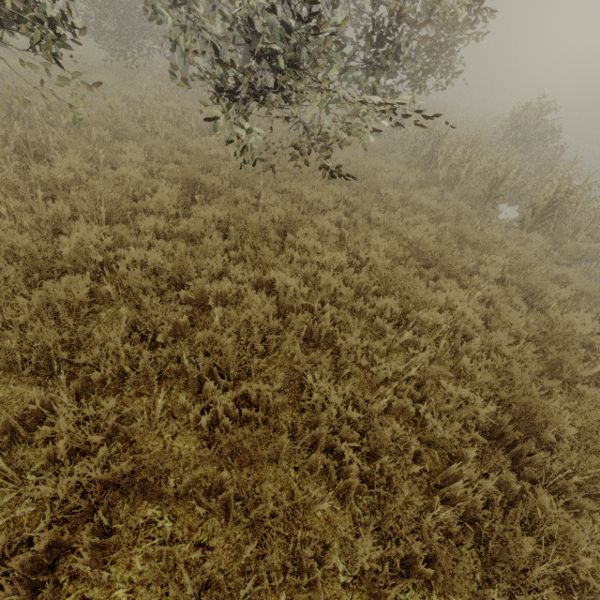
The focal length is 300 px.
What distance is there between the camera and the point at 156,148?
775 cm

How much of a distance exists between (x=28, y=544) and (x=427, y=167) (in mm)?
14153

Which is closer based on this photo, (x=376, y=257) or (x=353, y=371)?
(x=353, y=371)

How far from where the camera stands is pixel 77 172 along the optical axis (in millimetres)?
5816

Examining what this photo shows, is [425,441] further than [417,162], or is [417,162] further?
[417,162]

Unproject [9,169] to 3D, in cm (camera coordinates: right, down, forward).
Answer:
(-524, -236, 542)

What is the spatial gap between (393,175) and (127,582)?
10706 mm

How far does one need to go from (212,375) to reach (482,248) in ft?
23.1

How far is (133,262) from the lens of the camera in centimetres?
471

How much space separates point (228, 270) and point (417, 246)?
4105mm

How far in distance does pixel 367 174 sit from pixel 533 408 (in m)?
8.14

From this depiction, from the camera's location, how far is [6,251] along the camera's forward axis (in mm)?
4105

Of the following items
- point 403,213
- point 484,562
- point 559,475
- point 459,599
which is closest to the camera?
point 459,599

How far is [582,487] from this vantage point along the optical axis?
3166 mm

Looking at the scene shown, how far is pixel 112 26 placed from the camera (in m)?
12.8

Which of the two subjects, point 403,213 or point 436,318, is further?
point 403,213

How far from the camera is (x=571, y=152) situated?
31.7m

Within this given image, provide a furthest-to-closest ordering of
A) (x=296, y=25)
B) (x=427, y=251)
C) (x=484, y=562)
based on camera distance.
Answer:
(x=427, y=251)
(x=296, y=25)
(x=484, y=562)

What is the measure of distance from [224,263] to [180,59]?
20389 millimetres

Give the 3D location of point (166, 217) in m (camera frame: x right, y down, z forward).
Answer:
(-2.58, -1.59, 5.80)

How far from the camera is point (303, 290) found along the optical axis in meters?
4.36

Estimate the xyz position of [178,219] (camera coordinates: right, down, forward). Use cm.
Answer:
(-242, -160, 598)

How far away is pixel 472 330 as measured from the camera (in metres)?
4.84
